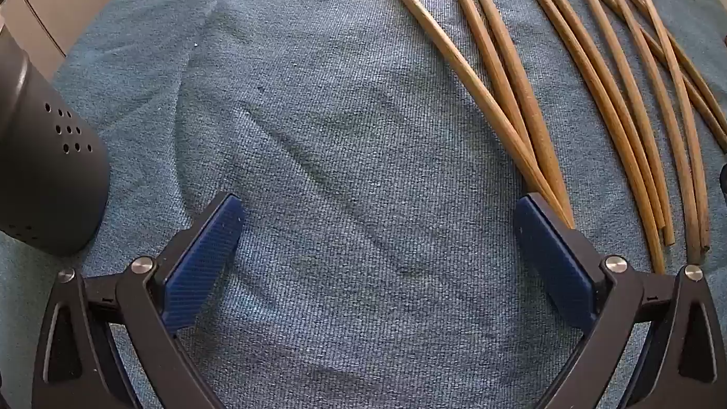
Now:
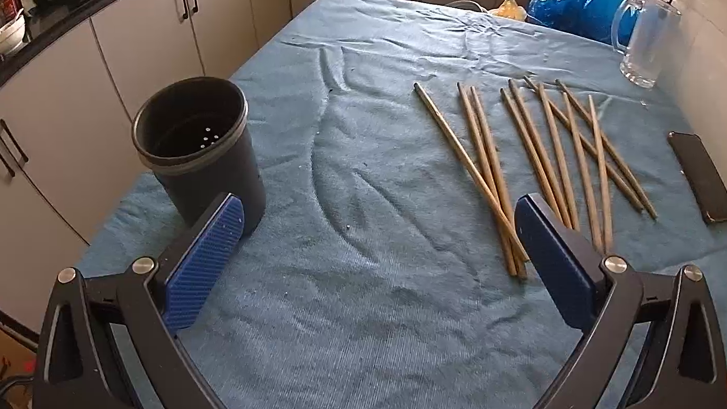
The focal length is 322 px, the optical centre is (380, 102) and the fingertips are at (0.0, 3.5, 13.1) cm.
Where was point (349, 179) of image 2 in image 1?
[226, 124]
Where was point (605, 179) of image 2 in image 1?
[685, 95]
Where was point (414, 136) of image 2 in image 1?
[357, 24]
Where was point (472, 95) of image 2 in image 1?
out of view
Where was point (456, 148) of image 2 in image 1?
[437, 41]
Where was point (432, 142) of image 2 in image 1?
[392, 32]
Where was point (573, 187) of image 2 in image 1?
[646, 106]
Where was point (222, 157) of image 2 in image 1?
out of view
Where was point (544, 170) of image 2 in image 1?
[599, 76]
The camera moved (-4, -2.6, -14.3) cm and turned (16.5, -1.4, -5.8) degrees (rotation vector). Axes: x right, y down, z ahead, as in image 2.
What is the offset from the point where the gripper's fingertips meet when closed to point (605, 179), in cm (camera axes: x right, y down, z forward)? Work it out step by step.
In image 1: (685, 95)
Lens distortion: too large to triangulate
Estimated depth ≈ 26.3 cm
Right of the camera ≈ 23.0 cm
Down from the camera ≈ 7.9 cm
From the fingertips = (right, down, depth) - fingertips = (23.0, 7.9, 26.3) - (0.0, 3.5, 13.1) = (23.0, 4.4, 13.2) cm
Is that point where the fingertips would close? no
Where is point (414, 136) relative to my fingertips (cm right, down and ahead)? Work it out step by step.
In image 1: (357, 24)
Lens distortion: small
Corrected for the turn = (357, 24) rotated by (-16.5, 1.4, 5.8) degrees = (369, 117)
Shift in x = 369 - 414 = -45 px
Pixels from centre = 369 - 380 = -11 px
Depth = (focal length · move right - pixels from centre · move ahead) / shift = (322 · (-4) - (-11) · (-14.3)) / (-45) = (-1288 - 157.3) / (-45) = -1445.3 / (-45) = 32.1 cm
Right of the camera = (x - centre x) · depth / focal length = (414 - 380) · 32.1 / 322 = 3.4 cm
Down from the camera = (y - centre y) · depth / focal length = (136 - 102) · 32.1 / 322 = 3.4 cm
From the fingertips = (right, down, depth) - fingertips = (3.4, 3.4, 32.1) - (0.0, 3.5, 13.1) = (3.4, -0.1, 19.0) cm
Is that point where the fingertips would close? no
